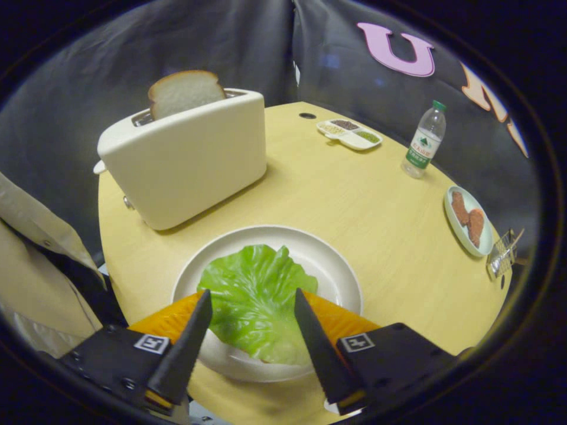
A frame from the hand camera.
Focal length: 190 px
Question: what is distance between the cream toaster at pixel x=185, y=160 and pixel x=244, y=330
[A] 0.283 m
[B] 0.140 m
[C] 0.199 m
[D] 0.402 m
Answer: C

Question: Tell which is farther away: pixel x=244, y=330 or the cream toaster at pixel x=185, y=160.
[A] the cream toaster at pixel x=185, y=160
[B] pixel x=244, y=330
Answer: A

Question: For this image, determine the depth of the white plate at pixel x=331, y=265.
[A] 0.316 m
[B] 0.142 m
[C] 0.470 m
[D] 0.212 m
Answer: D

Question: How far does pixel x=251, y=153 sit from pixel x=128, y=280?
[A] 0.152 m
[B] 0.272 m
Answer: B

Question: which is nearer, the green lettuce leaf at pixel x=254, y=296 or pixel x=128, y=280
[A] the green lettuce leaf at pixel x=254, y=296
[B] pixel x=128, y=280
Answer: A

